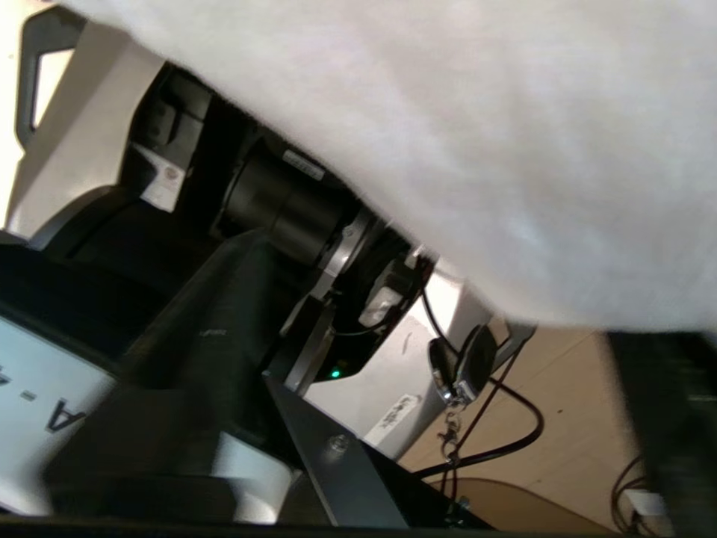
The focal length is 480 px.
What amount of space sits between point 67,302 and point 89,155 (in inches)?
12.67

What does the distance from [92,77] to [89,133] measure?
52mm

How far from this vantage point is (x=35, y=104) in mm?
500

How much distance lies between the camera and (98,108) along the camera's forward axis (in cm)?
45.9

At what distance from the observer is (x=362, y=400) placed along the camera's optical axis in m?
0.595

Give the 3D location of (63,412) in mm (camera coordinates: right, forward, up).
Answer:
(-107, 180, -52)

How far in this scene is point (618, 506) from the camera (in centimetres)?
100.0

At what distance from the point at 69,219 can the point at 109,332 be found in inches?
3.41

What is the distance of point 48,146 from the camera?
0.490 meters

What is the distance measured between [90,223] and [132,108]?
0.737 ft

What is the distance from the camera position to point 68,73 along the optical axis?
1.491 ft

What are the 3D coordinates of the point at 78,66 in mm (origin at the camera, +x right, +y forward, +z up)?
(-254, 449, 184)

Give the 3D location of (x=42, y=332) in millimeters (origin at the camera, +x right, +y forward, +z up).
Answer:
(-123, 194, -25)

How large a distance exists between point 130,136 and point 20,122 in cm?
15.2

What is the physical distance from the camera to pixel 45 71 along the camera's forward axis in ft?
1.571

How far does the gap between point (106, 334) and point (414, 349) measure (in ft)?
1.245

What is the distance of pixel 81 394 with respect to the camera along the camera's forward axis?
0.611 ft

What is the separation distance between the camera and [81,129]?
1.549 feet
